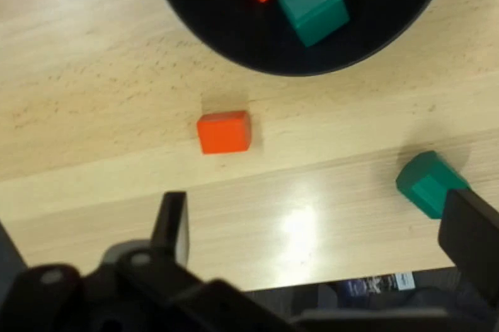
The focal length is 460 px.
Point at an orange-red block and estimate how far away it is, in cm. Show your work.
Pixel: (223, 127)
Opposite edges: (198, 135), (250, 130)
Apparent size = √((250 - 198)² + (135 - 130)²) = 52 px
True size ≈ 4.1 cm
Distance = focal length · true size / apparent size = 460 · 4.1 / 52 = 36.3 cm
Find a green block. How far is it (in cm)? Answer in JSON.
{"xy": [310, 0], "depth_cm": 28.5}
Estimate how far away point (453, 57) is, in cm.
32.2
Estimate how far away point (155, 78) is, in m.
0.36
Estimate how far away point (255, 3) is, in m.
0.32
